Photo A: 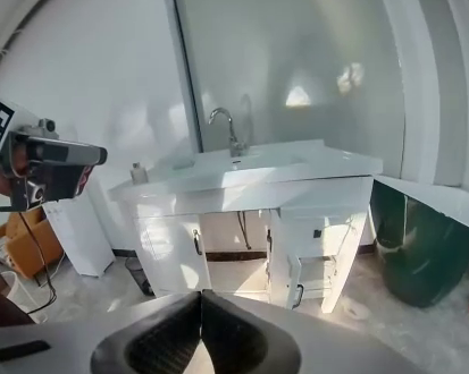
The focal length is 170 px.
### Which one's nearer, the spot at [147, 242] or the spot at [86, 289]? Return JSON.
{"answer": "spot at [147, 242]"}

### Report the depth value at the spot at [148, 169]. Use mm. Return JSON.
{"answer_mm": 1023}

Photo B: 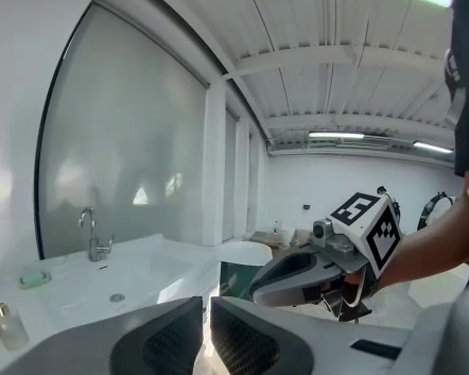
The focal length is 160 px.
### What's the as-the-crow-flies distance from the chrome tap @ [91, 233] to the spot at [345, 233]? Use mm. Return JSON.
{"answer_mm": 842}

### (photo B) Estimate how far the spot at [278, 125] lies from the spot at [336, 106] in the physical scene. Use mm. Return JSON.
{"answer_mm": 1243}

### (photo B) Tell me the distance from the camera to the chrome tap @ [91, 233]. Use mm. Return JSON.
{"answer_mm": 510}

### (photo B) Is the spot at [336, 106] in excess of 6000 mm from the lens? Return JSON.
{"answer": false}

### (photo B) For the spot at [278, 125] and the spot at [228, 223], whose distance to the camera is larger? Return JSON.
{"answer": "spot at [278, 125]"}

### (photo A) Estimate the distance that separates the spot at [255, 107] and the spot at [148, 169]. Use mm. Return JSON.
{"answer_mm": 780}

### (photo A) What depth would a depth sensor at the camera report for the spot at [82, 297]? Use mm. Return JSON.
{"answer_mm": 808}

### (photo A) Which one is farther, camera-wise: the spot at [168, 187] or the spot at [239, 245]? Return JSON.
{"answer": "spot at [239, 245]"}

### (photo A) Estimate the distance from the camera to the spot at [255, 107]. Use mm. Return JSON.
{"answer_mm": 1037}

